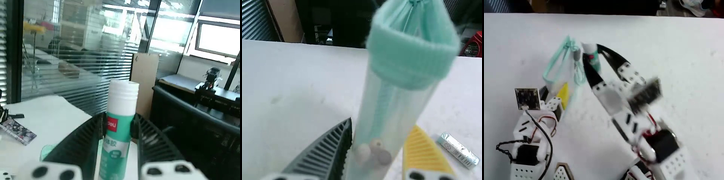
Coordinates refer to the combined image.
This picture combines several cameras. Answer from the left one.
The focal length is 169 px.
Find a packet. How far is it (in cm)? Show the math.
Position in the image: (18, 129)
Edge pixels: (4, 121), (31, 140)
Apparent span = sqrt((31 - 4)**2 + (140 - 121)**2) = 33 px
Physical span ~ 9.5 cm
Distance = focal length * physical span / apparent span = 169 * 9.5 / 33 = 48.7 cm
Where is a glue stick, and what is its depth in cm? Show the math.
Position in the image: (120, 123)
Edge pixels: (106, 129), (130, 132)
Apparent span = sqrt((130 - 106)**2 + (132 - 129)**2) = 24 px
Physical span ~ 1.8 cm
Distance = focal length * physical span / apparent span = 169 * 1.8 / 24 = 12.7 cm
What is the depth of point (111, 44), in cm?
101.8
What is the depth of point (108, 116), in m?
0.13
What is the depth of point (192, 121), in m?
0.53
